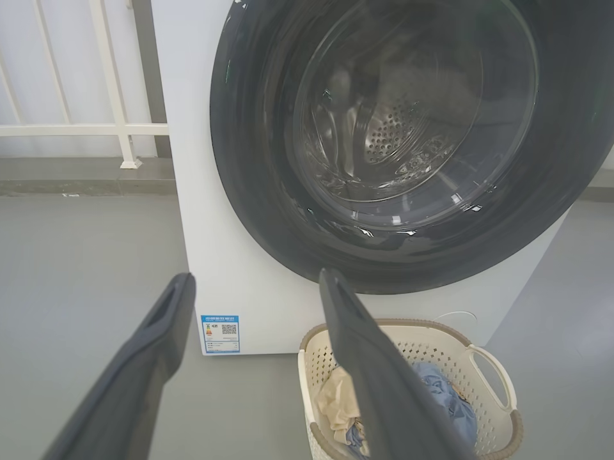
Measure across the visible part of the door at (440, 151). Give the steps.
Actual size: about 47.1 cm
Endpoints: (213, 151), (609, 151)
Apparent size = 609 - 213 = 396 px
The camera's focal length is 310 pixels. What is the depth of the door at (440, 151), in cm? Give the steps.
Distance = focal length * actual size / apparent size = 310 * 47.1 / 396 = 36.9 cm
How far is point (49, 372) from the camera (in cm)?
56.2
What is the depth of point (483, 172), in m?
0.419
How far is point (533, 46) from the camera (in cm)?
32.5
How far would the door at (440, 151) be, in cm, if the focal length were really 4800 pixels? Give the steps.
Distance = focal length * actual size / apparent size = 4800 * 47.1 / 396 = 570.9 cm
